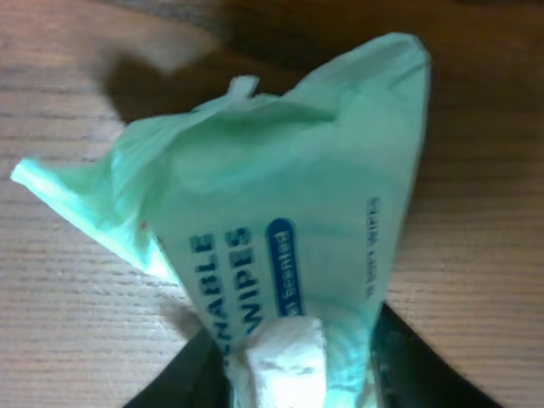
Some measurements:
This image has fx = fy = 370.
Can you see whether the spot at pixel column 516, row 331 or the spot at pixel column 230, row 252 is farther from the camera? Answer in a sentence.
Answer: Between the spot at pixel column 516, row 331 and the spot at pixel column 230, row 252, the object deeper in the scene is the spot at pixel column 516, row 331.
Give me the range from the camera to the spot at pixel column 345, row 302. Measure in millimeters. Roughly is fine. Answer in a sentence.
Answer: The depth of the spot at pixel column 345, row 302 is 77 mm.
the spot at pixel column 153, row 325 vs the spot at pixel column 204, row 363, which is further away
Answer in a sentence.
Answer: Between the spot at pixel column 153, row 325 and the spot at pixel column 204, row 363, the more distant from the lens is the spot at pixel column 153, row 325.
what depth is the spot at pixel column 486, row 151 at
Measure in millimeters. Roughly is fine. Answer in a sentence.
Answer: The spot at pixel column 486, row 151 lies at roughly 87 mm from the camera.
